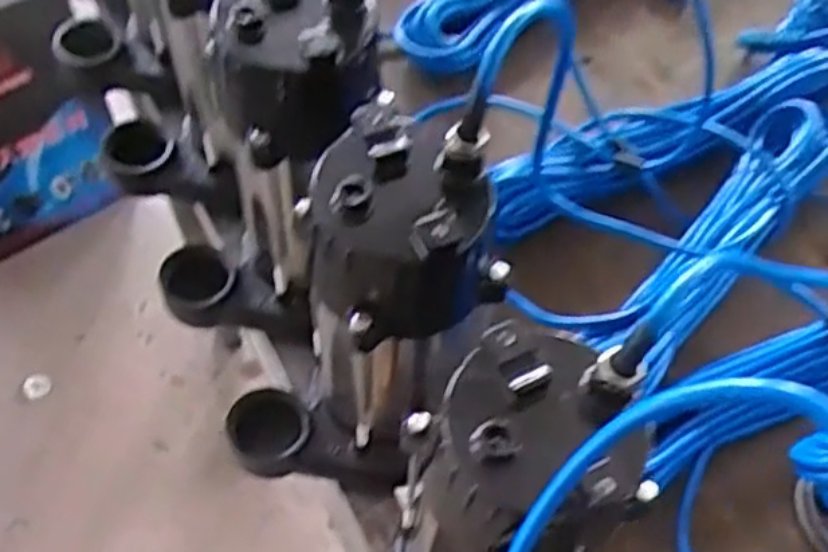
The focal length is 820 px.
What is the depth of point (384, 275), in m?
0.41
